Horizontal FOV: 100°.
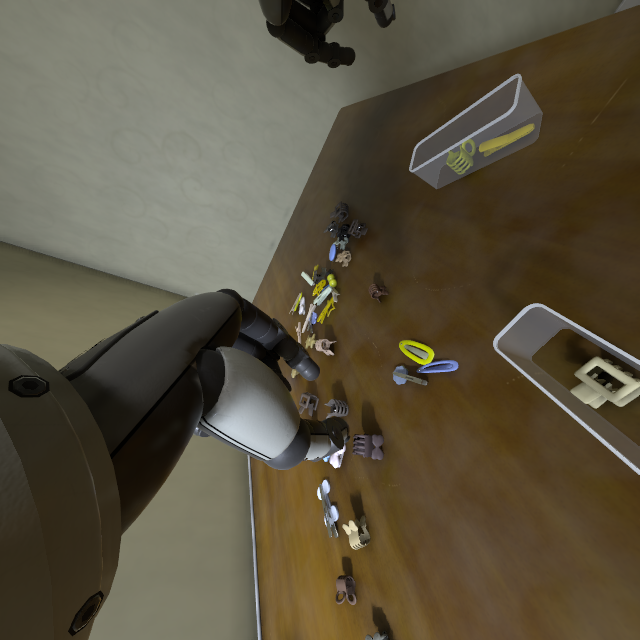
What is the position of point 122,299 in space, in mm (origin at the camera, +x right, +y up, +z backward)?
(-564, 58, -766)

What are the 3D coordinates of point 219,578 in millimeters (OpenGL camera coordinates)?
(-142, -364, -378)

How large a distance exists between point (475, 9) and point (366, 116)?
591 mm

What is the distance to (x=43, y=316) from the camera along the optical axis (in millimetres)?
594

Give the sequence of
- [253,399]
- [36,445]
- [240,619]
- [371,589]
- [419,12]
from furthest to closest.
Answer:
[419,12]
[240,619]
[371,589]
[253,399]
[36,445]

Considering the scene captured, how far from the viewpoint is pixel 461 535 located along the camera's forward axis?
0.19 meters

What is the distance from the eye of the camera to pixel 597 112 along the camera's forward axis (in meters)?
0.19

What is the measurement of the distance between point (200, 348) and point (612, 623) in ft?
0.72

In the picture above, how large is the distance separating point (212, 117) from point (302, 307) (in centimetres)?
59.8

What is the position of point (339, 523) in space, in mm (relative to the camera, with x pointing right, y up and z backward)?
(21, -218, -287)

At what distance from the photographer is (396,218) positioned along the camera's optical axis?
35.5 centimetres

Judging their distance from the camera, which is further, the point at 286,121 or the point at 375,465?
the point at 286,121

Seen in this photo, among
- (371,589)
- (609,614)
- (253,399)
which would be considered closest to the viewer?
(253,399)

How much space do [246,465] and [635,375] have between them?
56.6cm

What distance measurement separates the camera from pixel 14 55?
56.8 centimetres

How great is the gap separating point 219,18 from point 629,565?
1.02 meters

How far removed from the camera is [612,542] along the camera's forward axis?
0.13 metres

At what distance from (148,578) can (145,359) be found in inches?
18.44

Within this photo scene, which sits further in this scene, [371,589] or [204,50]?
[204,50]

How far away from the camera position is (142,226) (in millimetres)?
793

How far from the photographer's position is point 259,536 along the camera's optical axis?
424 mm

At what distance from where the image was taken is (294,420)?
8.8cm

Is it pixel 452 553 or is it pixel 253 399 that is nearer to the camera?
pixel 253 399
